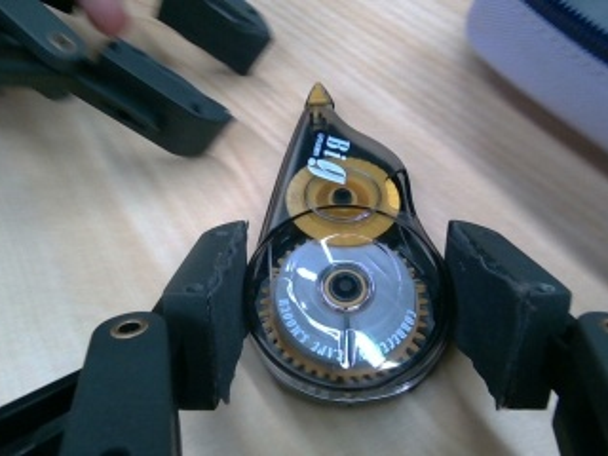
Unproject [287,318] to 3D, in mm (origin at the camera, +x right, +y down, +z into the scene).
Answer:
(-3, 18, 83)

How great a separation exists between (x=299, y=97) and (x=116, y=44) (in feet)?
0.204

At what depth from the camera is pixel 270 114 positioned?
15.0 centimetres

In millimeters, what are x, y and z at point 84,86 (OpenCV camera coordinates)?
(-64, -41, 120)

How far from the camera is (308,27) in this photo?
177 mm

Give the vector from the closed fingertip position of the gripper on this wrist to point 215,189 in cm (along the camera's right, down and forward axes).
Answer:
(-4.0, -1.9, 2.3)

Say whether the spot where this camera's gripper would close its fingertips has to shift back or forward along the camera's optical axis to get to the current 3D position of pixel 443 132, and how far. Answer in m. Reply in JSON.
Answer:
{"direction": "forward", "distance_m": 0.026}

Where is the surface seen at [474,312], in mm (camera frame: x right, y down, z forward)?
(32, 16, 77)

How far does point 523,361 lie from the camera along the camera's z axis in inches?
2.59

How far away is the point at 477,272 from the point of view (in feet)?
0.246

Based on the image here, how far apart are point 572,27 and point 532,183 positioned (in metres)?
0.044

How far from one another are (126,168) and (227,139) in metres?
0.036

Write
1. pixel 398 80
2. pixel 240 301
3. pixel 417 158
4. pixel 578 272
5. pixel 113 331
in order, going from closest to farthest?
pixel 113 331
pixel 240 301
pixel 578 272
pixel 417 158
pixel 398 80

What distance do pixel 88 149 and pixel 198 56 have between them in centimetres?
6.0

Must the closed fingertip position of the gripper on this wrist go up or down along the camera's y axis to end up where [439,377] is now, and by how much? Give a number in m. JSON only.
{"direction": "down", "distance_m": 0.028}

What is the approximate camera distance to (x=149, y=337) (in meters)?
0.063

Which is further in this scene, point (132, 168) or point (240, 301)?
point (132, 168)

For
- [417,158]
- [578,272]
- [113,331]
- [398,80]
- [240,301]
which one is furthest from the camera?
[398,80]

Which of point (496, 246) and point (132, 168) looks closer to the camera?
point (496, 246)

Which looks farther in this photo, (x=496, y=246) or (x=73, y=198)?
(x=73, y=198)

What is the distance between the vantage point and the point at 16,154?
0.153 meters

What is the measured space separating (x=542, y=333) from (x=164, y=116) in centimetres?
11.6

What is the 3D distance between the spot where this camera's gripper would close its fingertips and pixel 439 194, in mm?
36

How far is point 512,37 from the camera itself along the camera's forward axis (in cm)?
11.4

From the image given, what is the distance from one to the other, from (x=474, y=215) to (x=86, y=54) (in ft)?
0.393

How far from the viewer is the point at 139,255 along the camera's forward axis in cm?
12.4

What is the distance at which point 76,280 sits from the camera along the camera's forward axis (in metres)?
0.122
